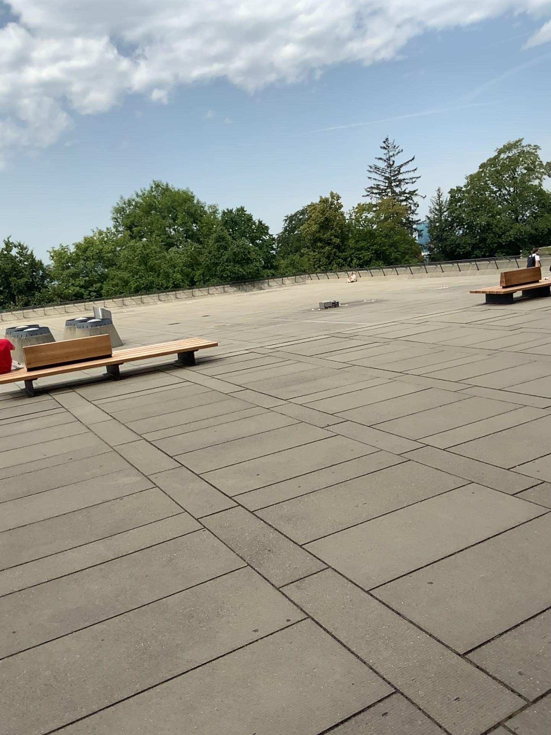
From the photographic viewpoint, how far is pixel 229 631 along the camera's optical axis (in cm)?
337

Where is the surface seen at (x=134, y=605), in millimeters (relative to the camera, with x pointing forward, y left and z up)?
(3738, 866, -1470)

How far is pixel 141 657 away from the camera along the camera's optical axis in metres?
3.23

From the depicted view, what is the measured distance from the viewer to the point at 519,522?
167 inches

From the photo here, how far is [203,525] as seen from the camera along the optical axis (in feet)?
15.7

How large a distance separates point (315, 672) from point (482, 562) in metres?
1.35

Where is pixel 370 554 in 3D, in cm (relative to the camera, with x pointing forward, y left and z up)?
(404, -62, -125)

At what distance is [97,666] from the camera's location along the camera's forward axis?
10.5 ft

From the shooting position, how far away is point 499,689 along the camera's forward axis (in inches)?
108

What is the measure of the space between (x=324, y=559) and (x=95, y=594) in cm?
149

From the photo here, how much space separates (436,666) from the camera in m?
2.91

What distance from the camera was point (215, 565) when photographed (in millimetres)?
4133

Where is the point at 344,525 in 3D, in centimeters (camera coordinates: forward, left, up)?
(455, -50, -119)

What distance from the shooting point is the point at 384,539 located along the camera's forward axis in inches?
166
